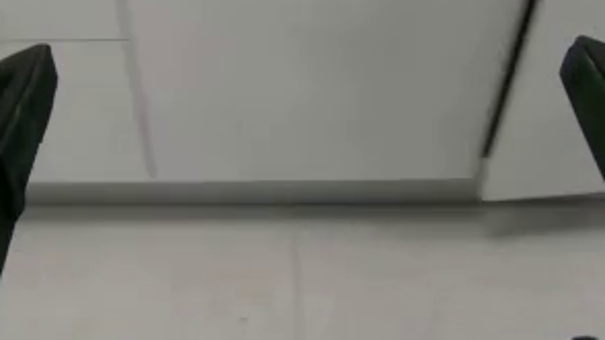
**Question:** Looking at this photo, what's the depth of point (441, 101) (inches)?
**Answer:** 29 inches

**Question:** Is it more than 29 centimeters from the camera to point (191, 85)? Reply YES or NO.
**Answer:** YES

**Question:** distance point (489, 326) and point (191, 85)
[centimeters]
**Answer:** 45 centimeters

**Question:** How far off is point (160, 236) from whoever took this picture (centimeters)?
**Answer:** 87 centimeters

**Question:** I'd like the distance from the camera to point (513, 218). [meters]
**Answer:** 0.92 meters

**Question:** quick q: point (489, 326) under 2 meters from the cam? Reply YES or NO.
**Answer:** YES

